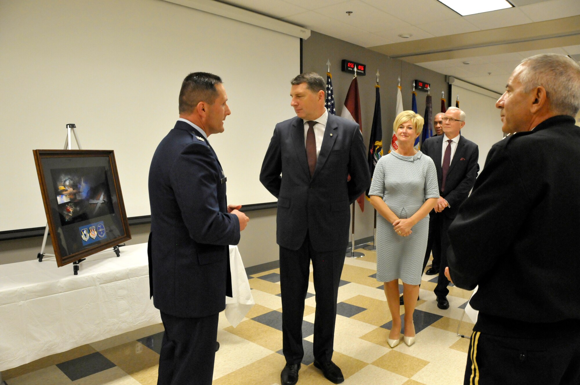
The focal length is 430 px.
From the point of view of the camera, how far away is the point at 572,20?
17.1 ft

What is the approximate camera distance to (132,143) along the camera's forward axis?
3.78 m

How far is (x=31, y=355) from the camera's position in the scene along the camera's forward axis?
2.17 metres

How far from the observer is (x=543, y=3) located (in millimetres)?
4512

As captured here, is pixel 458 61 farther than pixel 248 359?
Yes

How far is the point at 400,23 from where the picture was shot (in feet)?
17.3

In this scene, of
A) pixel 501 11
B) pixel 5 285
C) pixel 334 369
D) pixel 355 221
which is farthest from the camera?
pixel 355 221

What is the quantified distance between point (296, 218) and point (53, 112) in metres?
2.12

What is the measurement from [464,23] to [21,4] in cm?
467

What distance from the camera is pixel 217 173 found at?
67.2 inches

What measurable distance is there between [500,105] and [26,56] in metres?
3.18

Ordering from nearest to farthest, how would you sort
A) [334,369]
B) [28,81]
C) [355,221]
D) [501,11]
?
[334,369], [28,81], [501,11], [355,221]

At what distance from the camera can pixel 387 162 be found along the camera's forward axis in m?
3.03

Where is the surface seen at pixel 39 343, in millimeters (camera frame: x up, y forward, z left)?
(-771, 2191, 1280)

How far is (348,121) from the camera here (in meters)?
2.57

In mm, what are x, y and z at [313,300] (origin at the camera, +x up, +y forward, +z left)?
(-998, 3965, -213)

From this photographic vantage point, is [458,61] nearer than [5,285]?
No

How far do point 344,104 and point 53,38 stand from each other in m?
3.77

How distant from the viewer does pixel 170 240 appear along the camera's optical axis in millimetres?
1679

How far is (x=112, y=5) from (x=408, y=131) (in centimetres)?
263

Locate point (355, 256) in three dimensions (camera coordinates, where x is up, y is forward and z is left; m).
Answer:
(-0.88, 5.89, -0.90)

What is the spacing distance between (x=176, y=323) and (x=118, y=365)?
4.44 ft

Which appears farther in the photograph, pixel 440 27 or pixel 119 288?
pixel 440 27
